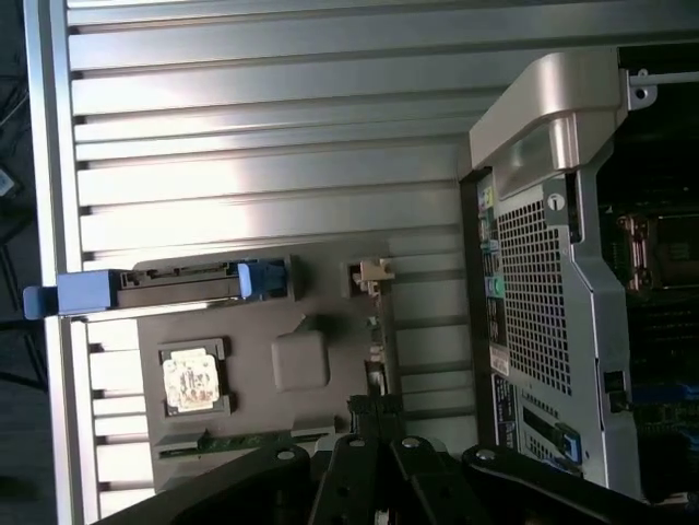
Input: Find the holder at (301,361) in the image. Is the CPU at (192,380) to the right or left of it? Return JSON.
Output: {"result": "left"}
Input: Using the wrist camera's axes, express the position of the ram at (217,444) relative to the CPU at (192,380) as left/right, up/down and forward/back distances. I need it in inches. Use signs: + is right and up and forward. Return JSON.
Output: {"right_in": 0.8, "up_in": -2.1, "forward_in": 0.0}
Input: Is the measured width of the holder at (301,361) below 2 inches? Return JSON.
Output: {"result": true}
